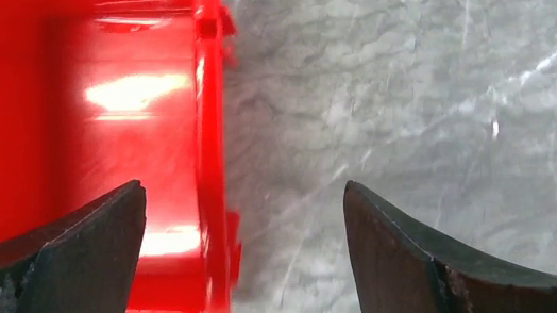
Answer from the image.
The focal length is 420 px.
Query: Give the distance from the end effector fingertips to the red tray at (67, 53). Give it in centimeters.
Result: about 14.2 cm
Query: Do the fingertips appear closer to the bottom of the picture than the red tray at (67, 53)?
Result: yes
